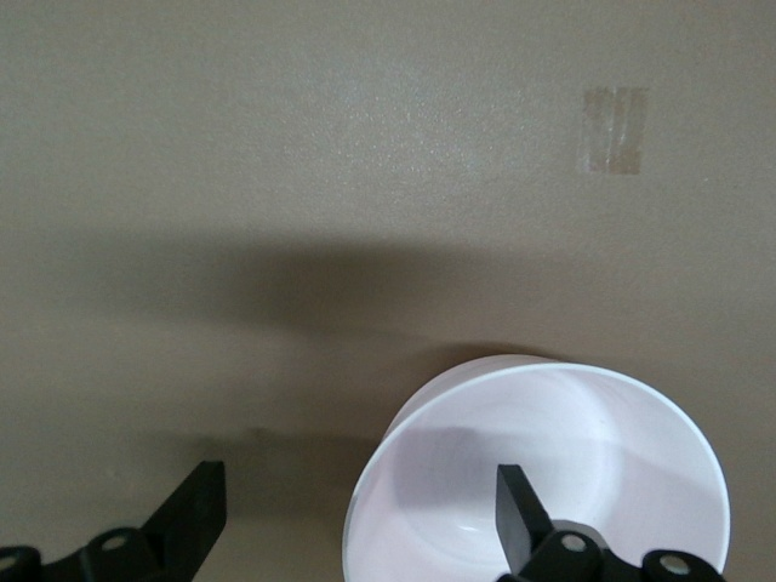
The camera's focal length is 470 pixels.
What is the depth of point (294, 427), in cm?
18.0
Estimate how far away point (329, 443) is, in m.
0.181
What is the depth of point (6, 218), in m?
0.162
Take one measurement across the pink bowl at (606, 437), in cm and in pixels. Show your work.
Real size ~ 11.0 cm
Edges: (364, 468), (720, 468)
Size in pixels = 720 - 364 = 356 px
